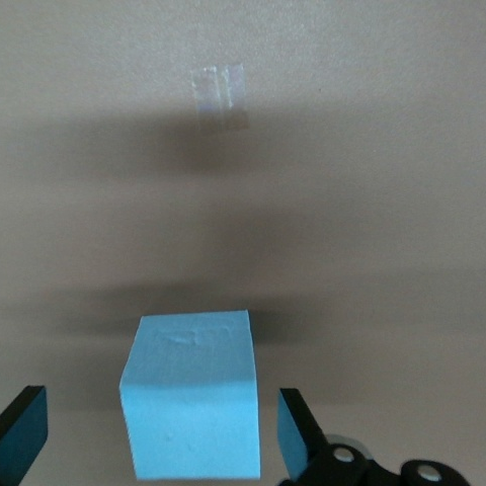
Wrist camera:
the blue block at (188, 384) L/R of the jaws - Right.
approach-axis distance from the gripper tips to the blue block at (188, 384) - 1.2 cm.
